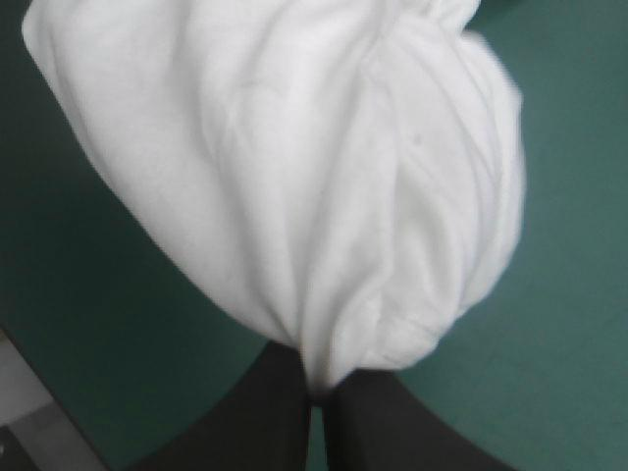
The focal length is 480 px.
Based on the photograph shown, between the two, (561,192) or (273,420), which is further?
(561,192)

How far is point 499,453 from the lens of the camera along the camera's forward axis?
248 mm

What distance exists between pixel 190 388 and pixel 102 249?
0.095 m

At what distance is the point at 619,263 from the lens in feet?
0.817

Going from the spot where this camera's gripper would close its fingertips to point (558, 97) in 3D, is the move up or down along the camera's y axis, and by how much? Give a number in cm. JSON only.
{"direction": "up", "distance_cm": 9.2}

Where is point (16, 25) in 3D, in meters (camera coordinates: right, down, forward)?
(-0.185, -0.117, 0.305)

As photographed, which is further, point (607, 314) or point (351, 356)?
point (607, 314)

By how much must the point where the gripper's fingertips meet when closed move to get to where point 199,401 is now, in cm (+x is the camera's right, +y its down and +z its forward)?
(-6.4, 7.2, 14.7)

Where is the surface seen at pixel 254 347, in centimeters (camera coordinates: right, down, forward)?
(-3.2, 7.5, 26.8)

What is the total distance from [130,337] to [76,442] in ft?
0.214

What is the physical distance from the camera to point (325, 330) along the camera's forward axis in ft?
0.313

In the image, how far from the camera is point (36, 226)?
29.2 centimetres

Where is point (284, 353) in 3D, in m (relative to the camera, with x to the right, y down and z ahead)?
(-0.005, 0.027, 0.093)

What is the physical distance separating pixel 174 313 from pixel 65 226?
85mm

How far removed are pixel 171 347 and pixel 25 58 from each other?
0.657ft

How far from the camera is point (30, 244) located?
29.0 centimetres

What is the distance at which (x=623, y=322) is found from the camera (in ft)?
0.811

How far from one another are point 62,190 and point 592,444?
321 millimetres

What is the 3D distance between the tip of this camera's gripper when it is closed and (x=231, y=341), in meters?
0.160

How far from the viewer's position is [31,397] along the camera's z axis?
11.10 inches

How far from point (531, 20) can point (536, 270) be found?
0.433 feet

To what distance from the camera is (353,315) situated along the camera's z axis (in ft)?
0.309

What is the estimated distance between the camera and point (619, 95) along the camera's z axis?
252 mm

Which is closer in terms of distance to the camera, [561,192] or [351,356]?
[351,356]

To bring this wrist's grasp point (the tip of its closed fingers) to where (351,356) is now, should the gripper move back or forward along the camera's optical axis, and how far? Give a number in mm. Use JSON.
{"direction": "back", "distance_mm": 32}
